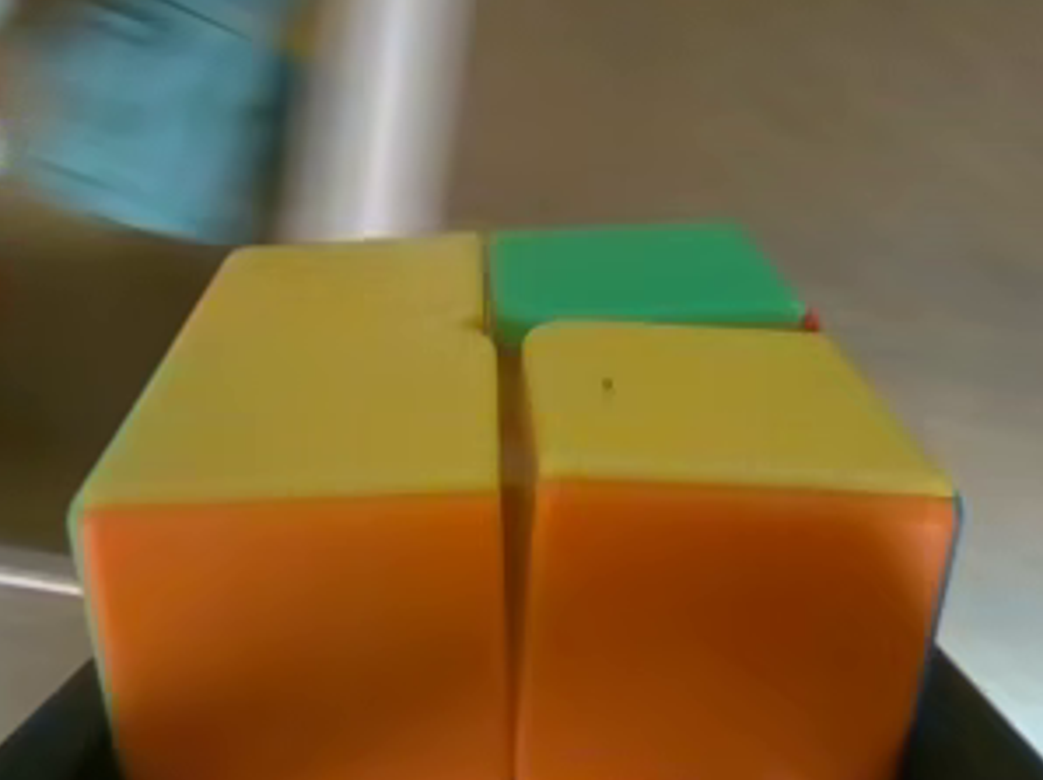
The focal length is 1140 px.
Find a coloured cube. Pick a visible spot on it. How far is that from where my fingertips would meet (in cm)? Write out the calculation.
Where the fingertips would meet: pixel (463, 671), depth: about 9.5 cm
Coloured cube: pixel (743, 526), depth: about 6.5 cm
Forward = object depth - fingertip depth = 6.5 - 9.5 = -3.0 cm
Right of the fingertips: about 1.6 cm
Down from the fingertips: about -1.9 cm
Straight-line distance = sqrt(forward^2 + right^2 + down^2) = sqrt((-3.0)^2 + 1.6^2 + (-1.9)^2) = 3.9 cm
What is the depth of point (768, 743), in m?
0.07
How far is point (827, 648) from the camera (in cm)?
6.9
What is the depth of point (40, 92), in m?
0.26
